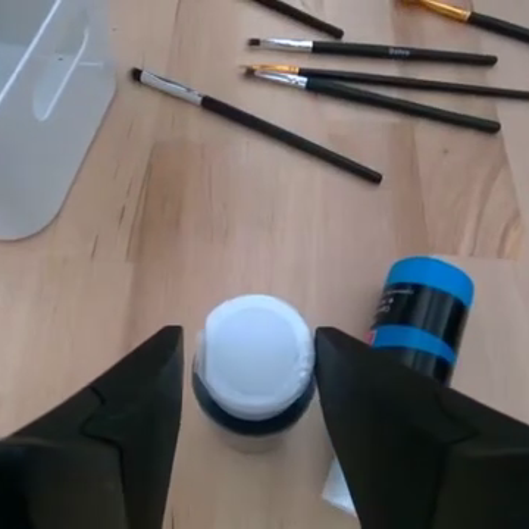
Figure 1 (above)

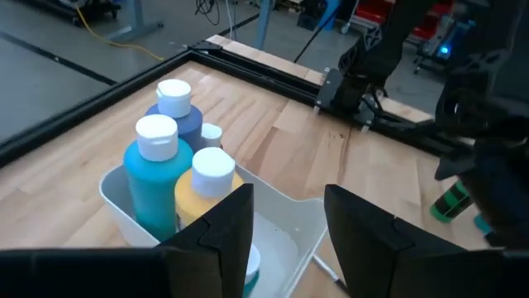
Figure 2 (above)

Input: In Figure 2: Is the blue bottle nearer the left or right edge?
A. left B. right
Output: A
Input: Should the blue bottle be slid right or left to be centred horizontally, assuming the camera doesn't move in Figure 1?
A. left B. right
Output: A
